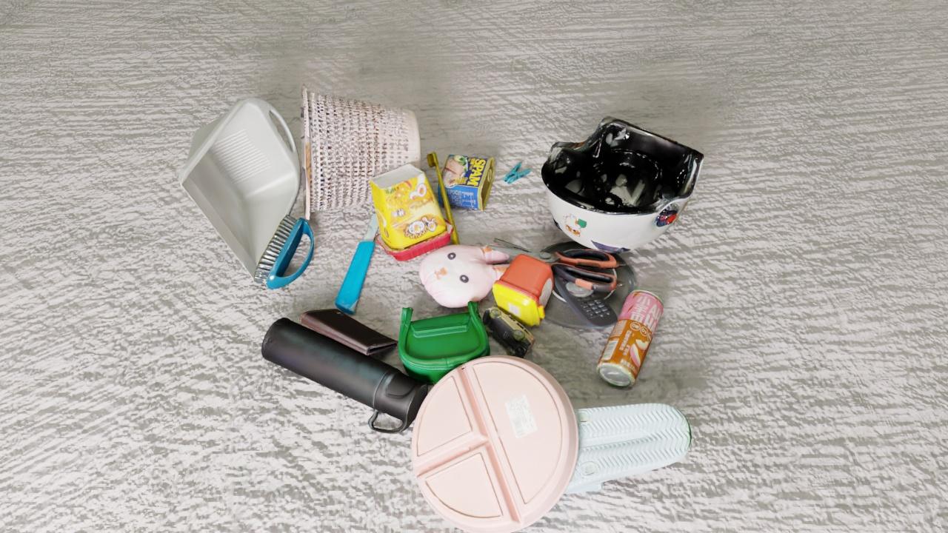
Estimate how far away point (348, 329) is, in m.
0.997
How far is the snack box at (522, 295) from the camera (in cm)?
102.4
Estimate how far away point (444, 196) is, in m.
1.147
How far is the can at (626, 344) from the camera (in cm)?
99.0
